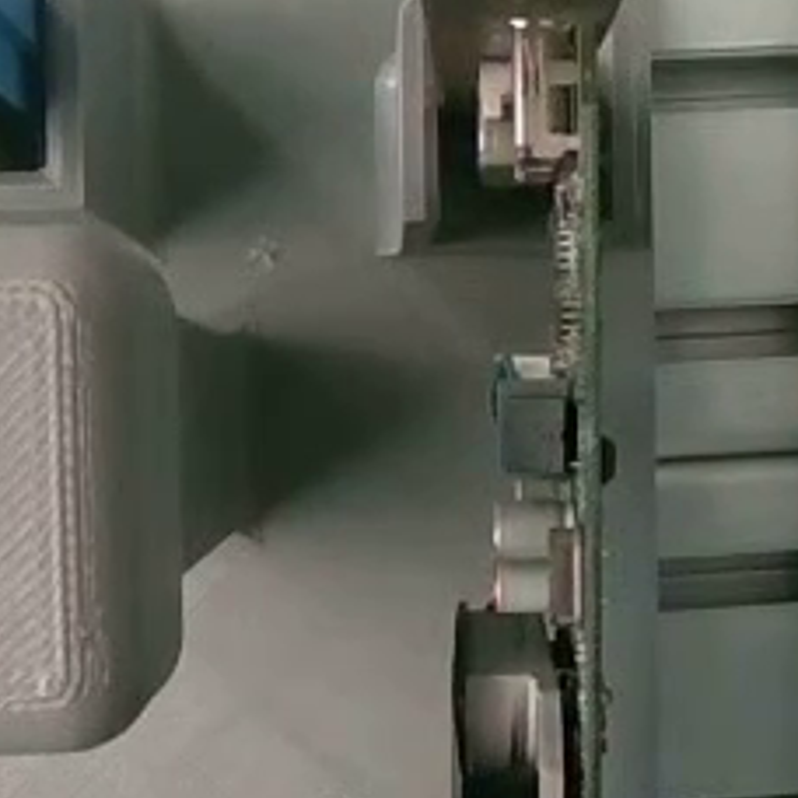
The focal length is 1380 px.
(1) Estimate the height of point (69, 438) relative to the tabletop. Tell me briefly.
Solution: Its height is 14.1 cm.
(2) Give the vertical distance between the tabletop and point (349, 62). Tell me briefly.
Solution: Its height is 0.0 cm.
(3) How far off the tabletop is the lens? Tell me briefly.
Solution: The camera is at 21.6 cm.
